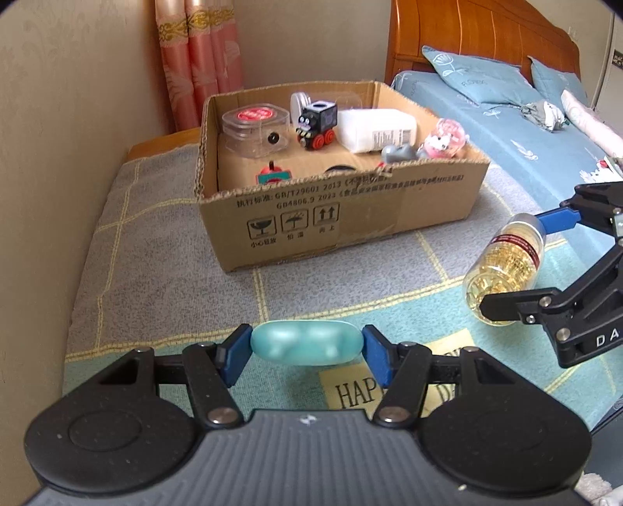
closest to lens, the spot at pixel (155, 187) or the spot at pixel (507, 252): The spot at pixel (507, 252).
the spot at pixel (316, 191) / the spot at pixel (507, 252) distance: 0.136m.
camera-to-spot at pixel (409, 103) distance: 0.315m.
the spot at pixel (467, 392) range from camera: 0.063m.
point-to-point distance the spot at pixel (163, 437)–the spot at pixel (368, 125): 0.329m.
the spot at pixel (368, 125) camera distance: 0.297m.
